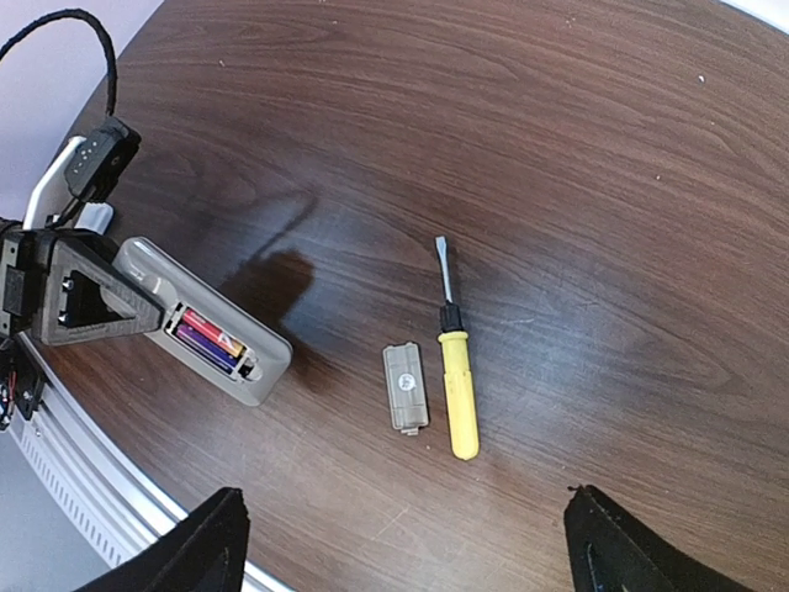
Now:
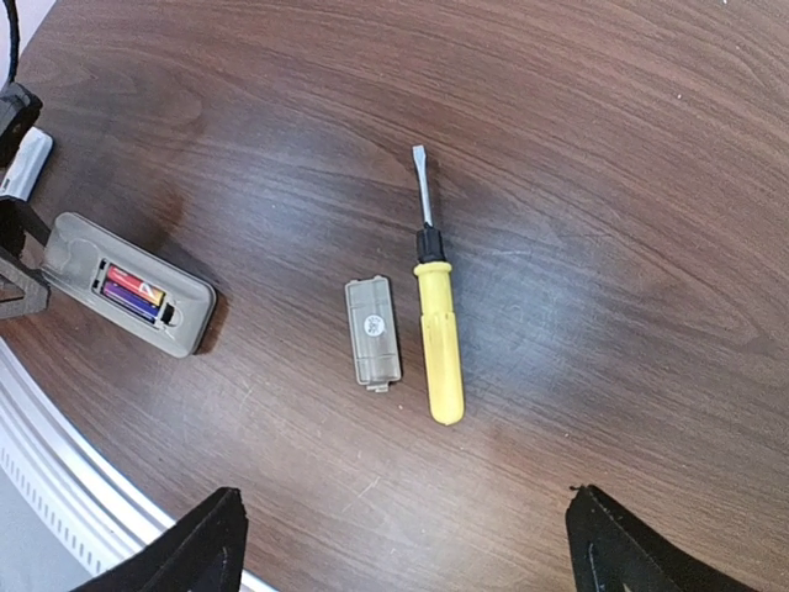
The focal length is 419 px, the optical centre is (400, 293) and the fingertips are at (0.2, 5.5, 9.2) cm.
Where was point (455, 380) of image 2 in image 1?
[471, 424]
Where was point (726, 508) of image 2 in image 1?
[710, 528]
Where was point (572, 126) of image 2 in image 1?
[565, 213]
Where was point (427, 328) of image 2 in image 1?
[449, 383]
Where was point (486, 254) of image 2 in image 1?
[495, 323]
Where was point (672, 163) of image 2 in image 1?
[650, 238]
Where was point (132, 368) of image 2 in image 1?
[195, 415]
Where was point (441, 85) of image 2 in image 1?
[458, 182]
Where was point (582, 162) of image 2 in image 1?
[573, 243]
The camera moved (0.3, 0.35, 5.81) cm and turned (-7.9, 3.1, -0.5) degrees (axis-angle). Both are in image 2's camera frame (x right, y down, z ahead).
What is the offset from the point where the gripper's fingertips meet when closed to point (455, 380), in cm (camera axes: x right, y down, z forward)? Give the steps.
In image 1: (471, 424)
Lens distortion: too large to triangulate
Depth ~ 20.2 cm
Right of the camera = (x - centre x) * depth / focal length = (455 - 400) * 20.2 / 419 = 2.7 cm
Down from the camera = (y - centre y) * depth / focal length = (380 - 293) * 20.2 / 419 = 4.2 cm
Offset = (right, down, depth) - fingertips = (2.7, 4.2, 20.2) - (0.2, 5.5, 9.2) = (2.5, -1.3, 11.0) cm
Between the fingers? no
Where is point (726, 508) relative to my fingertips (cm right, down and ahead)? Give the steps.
In image 1: (710, 528)
Lens distortion: too large to triangulate
Depth ~ 18.0 cm
Right of the camera ~ 20.3 cm
Down from the camera ~ 13.4 cm
Offset = (right, down, depth) - fingertips = (20.3, 13.4, 18.0) - (0.2, 5.5, 9.2) = (20.1, 7.9, 8.8) cm
Between the fingers? no
